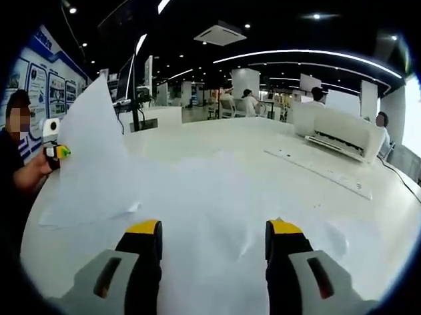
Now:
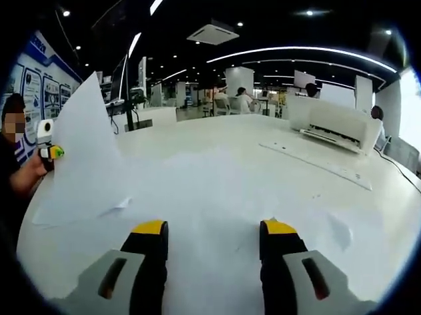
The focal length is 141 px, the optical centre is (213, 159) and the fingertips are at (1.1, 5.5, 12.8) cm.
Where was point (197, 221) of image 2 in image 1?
[203, 226]
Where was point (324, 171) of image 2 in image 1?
[326, 180]
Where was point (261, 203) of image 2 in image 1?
[264, 209]
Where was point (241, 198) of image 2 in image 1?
[247, 204]
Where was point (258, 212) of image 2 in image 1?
[261, 218]
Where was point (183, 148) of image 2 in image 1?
[191, 151]
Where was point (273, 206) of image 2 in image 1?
[276, 210]
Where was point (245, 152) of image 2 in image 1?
[252, 159]
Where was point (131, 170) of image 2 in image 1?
[139, 173]
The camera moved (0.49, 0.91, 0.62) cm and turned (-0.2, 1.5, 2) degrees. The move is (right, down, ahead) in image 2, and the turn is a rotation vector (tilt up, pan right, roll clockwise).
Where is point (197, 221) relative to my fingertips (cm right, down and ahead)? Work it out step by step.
Match in image 1: (203, 226)
Lens distortion: small
With the camera's turn undone = (203, 226) rotated by (0.2, -1.5, -2) degrees = (202, 226)
Parallax in x = 202 - 197 = 5 px, too small to triangulate
Estimated depth: about 12.5 cm
Right of the camera: about -1.5 cm
Down from the camera: about 6.0 cm
From the fingertips = (right, down, depth) - fingertips = (-1.5, 6.0, 12.5) - (1.1, 5.5, 12.8) = (-2.6, 0.5, -0.3) cm
Between the fingers? maybe
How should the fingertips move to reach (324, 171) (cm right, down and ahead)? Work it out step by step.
Match in image 1: (326, 180)
Lens distortion: too large to triangulate
Estimated depth: about 20.3 cm
Right of the camera: about 20.9 cm
Down from the camera: about 2.3 cm
From the fingertips = (right, down, depth) - fingertips = (20.9, 2.3, 20.3) - (1.1, 5.5, 12.8) = (19.8, -3.2, 7.5) cm
Between the fingers? no
